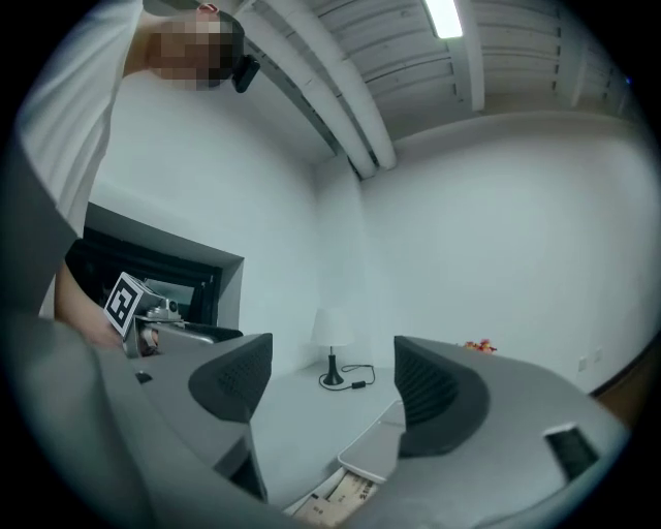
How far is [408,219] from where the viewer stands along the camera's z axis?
1141mm

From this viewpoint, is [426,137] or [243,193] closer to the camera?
[243,193]

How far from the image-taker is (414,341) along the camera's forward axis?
74mm

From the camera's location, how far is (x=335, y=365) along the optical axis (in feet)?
2.203

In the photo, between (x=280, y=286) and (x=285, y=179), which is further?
(x=285, y=179)

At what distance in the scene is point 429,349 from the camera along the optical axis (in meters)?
0.062

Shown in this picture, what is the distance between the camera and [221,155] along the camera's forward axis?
668mm

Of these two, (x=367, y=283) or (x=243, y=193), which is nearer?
(x=243, y=193)

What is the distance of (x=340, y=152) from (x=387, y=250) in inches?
46.78

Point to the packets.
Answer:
(328, 503)

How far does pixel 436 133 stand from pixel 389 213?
1.024 meters

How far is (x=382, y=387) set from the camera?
1.747 ft

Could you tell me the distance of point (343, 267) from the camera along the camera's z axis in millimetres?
1107

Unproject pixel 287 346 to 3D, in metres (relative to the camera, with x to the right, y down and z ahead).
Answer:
(-0.245, 0.476, 0.788)

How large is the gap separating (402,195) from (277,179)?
103.0 cm

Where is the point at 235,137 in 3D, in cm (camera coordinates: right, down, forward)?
(-62.8, -81.5, 76.5)

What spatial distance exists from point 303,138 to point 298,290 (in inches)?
56.21

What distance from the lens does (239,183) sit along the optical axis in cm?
75.5
